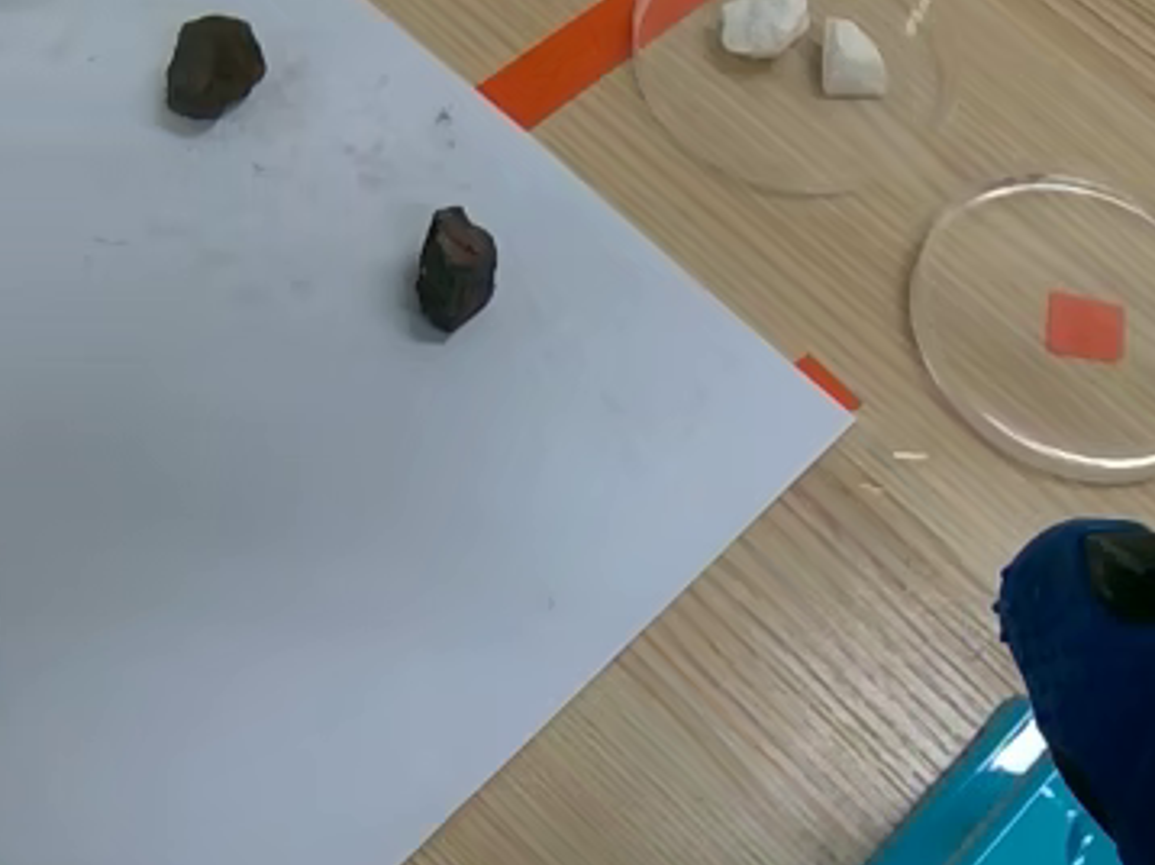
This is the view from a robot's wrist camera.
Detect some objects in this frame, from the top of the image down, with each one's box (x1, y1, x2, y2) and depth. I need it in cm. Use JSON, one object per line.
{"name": "dark rock", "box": [165, 16, 268, 119], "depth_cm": 31.4}
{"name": "white stone", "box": [823, 19, 887, 100], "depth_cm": 34.9}
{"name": "dark rock", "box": [416, 207, 497, 336], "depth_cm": 29.8}

